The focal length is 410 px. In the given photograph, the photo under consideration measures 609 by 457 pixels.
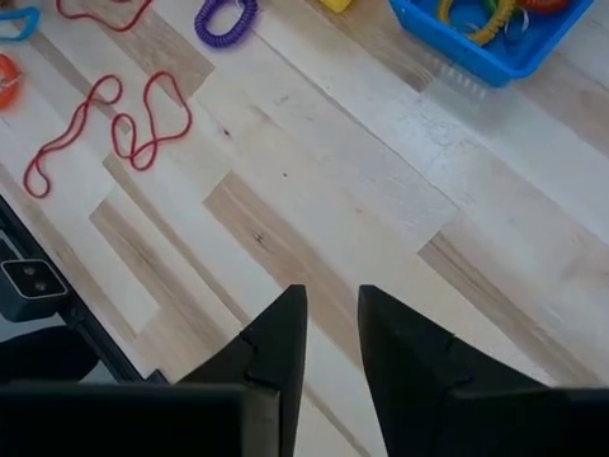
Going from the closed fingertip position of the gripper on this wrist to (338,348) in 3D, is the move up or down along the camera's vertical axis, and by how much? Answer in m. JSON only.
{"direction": "down", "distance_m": 0.070}

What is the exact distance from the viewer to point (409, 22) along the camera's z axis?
0.286 metres

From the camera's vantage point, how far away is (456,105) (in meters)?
0.302

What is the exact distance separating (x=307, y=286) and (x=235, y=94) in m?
0.170

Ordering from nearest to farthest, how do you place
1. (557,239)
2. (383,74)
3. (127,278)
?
(557,239) < (383,74) < (127,278)

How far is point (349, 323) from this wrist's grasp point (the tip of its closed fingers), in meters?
0.206

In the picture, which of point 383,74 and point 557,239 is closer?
point 557,239

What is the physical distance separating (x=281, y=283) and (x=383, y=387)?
241 millimetres

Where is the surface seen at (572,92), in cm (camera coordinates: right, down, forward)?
(18.3, -9.3, 28.4)

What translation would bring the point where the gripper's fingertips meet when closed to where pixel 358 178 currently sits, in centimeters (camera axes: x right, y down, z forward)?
(3.3, -5.7, 20.5)

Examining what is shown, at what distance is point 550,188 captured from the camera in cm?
28.3

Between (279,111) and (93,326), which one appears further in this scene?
(93,326)

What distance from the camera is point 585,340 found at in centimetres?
27.0

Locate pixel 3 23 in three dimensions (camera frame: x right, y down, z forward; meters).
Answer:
(-0.308, -0.210, 0.411)

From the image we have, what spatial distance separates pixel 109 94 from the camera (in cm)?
37.4

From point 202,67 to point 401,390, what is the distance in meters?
0.342

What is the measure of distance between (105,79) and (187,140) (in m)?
0.107

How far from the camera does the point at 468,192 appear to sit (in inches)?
11.61

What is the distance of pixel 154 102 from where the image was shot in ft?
1.187

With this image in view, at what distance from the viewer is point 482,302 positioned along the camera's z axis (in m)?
0.287

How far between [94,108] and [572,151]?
1.288 ft

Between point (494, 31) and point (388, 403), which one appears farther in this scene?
point (494, 31)

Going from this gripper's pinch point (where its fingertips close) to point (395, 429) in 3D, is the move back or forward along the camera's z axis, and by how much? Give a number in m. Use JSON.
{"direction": "back", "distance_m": 0.031}

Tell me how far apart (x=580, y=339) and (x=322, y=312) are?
0.171 m

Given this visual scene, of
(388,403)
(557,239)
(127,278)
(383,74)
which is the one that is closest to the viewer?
(388,403)

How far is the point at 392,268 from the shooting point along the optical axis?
0.994 ft

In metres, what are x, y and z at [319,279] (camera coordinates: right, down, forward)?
(0.011, 0.039, 0.315)
